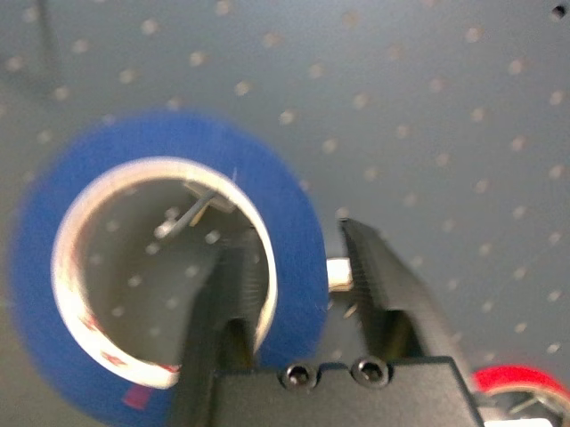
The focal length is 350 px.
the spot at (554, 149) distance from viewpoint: 192 millimeters
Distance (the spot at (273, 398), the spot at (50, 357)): 98 millimeters
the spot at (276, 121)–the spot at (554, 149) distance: 156 millimeters
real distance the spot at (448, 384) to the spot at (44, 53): 244 millimeters
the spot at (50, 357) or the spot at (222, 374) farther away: the spot at (50, 357)
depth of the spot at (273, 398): 63 millimeters
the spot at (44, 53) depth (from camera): 196 millimeters
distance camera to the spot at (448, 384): 64 millimeters
